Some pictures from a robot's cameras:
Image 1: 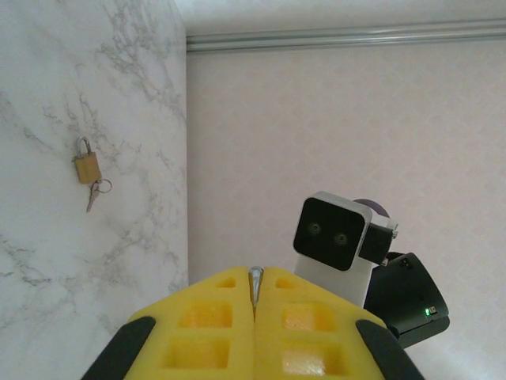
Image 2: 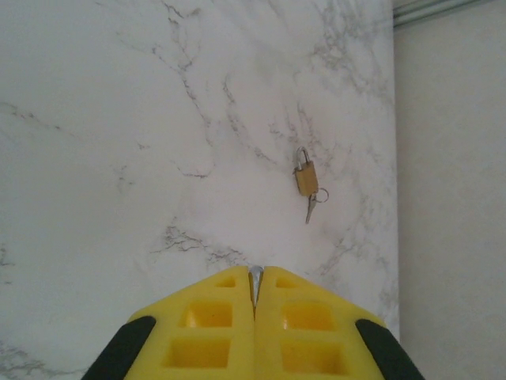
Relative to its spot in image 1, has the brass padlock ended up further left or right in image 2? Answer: right
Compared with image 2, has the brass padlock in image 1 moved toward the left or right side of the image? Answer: left
